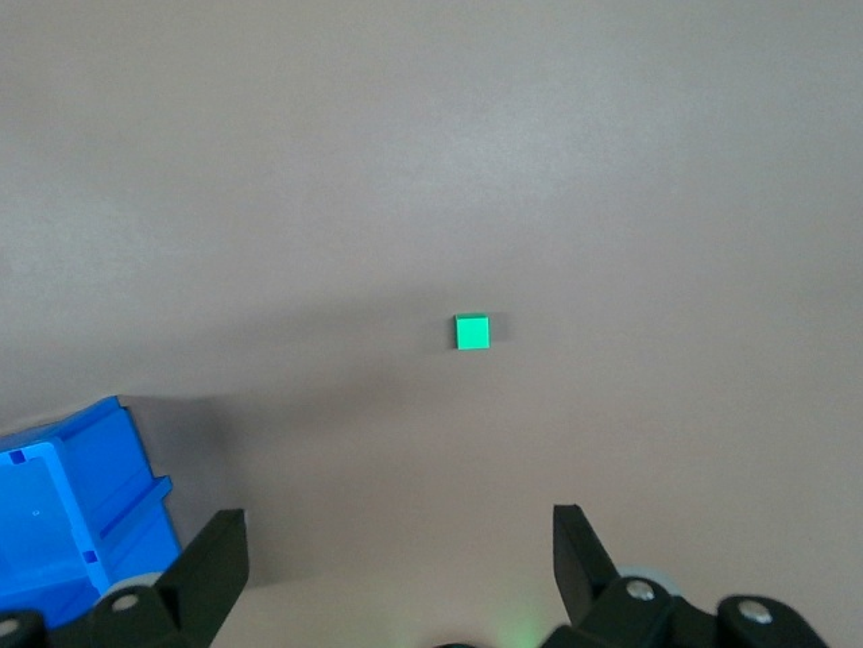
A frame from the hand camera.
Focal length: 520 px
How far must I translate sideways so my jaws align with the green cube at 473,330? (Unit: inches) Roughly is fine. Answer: right: 2
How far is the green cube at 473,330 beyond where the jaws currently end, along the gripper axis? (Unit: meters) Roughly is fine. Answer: 0.42
